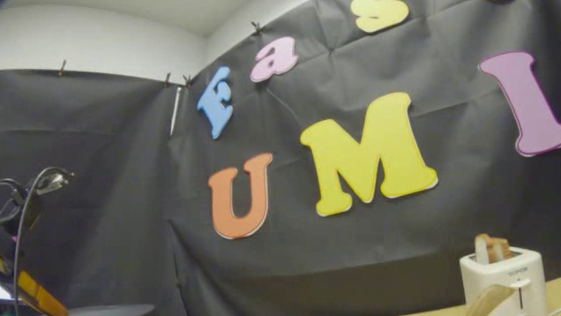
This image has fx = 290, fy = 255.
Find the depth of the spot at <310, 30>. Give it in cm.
Approx. 105.6 cm

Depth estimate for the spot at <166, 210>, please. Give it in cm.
Approx. 131.1 cm

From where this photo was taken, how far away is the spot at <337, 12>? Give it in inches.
Approx. 38.9 in

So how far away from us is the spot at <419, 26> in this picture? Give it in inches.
Approx. 29.5 in

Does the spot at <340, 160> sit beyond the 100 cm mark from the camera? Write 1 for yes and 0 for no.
0

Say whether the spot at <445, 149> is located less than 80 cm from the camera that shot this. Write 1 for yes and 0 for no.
1

